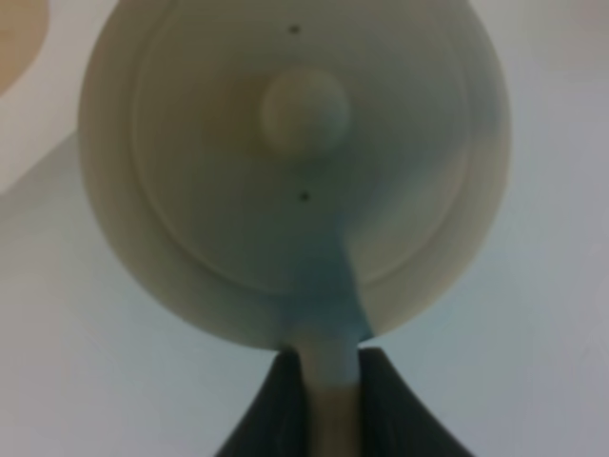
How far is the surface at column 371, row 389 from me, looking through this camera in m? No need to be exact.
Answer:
The camera is 0.10 m from the surface at column 371, row 389.
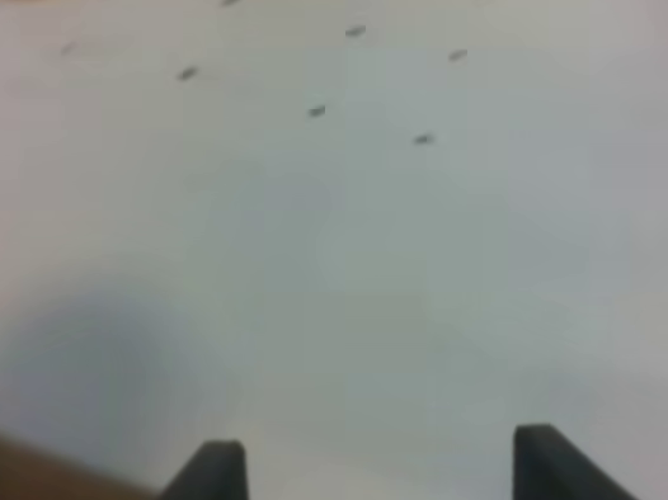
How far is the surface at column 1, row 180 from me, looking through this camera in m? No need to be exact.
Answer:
The camera is 0.45 m from the surface at column 1, row 180.
